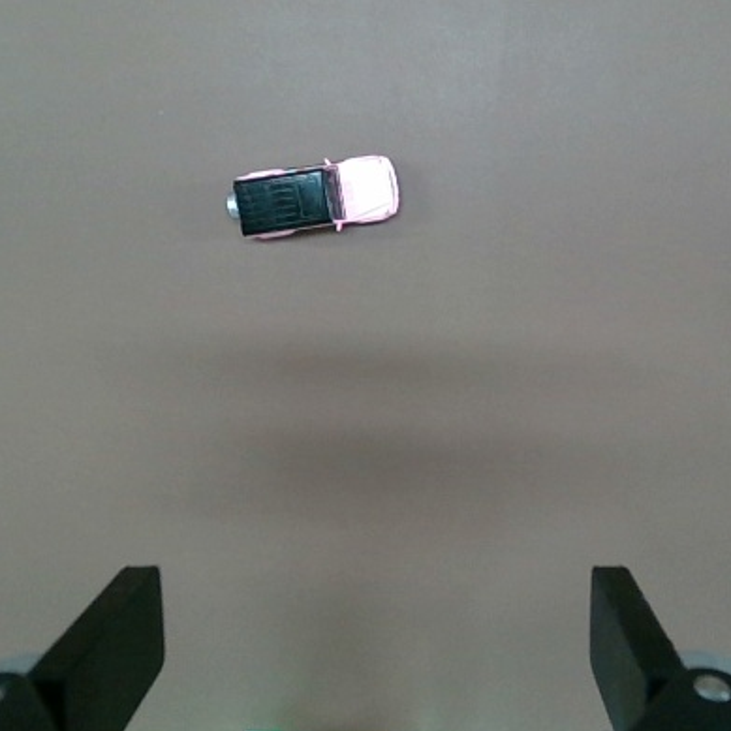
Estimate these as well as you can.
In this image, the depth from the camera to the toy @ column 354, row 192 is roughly 0.572 meters.
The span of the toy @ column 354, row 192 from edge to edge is 0.047 meters.
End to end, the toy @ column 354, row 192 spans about 0.133 meters.
